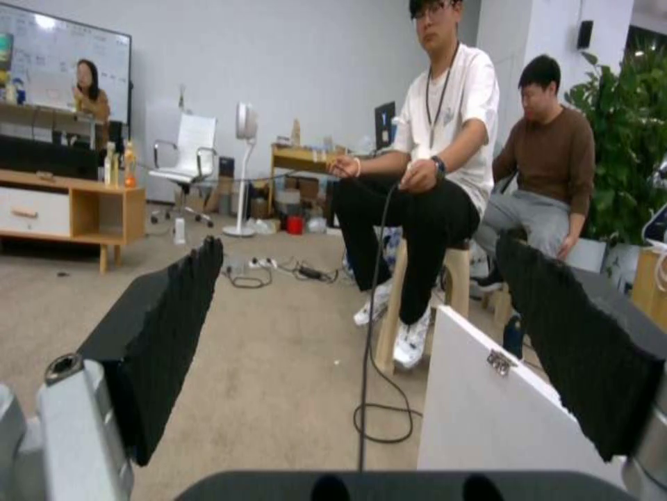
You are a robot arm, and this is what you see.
more distant of point <360, 52> / point <437, 108> ... Point <360, 52>
range delta point <228, 85> minus point <369, 274> ... 9.2 feet
point <282, 258> depth estimate ... 9.1 feet
point <333, 313> distance to camera ... 6.2 feet
